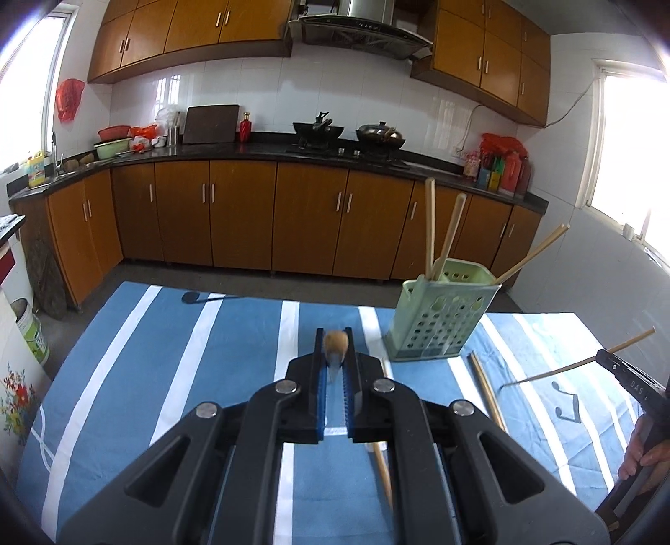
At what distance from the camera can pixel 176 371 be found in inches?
10.89

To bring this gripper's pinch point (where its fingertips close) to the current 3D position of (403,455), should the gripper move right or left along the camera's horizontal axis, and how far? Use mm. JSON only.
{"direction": "right", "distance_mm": 16}

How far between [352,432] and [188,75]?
229.8cm

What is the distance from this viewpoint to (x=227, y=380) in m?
0.287

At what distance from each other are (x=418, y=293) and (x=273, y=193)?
1205mm

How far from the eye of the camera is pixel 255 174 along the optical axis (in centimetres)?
126.2

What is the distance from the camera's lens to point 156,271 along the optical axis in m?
1.460

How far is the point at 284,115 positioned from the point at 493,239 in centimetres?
173.7

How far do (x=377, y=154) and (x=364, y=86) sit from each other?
60.6 cm

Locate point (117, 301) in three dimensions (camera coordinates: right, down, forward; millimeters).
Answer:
(-400, 51, 347)

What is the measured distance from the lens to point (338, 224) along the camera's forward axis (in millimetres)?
1461

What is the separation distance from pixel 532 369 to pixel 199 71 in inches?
95.21

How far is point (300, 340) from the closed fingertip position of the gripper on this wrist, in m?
0.255

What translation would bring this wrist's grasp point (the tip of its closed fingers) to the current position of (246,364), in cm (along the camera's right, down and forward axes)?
(-11.8, 8.7, 18.5)

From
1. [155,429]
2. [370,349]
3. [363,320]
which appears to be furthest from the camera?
[363,320]

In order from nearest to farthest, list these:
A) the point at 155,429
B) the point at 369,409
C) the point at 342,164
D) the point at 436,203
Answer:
the point at 369,409
the point at 155,429
the point at 342,164
the point at 436,203

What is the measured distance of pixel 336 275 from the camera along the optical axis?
1654 millimetres

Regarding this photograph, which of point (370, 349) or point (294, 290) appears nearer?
point (370, 349)

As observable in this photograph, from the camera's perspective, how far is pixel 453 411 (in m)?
0.061

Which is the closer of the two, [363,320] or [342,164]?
[363,320]

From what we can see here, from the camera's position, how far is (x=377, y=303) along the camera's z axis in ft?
5.114

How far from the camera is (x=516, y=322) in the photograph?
1.599ft

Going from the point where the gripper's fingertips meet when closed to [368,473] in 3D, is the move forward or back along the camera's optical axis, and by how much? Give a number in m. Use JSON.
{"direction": "forward", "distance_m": 0.081}

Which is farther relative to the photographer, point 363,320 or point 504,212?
point 504,212

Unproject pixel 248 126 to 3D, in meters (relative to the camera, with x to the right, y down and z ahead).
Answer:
(-0.601, -1.038, 1.532)

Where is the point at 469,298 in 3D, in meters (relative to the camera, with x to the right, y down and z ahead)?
(0.180, 0.033, 0.309)

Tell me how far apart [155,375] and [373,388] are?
32.4 centimetres
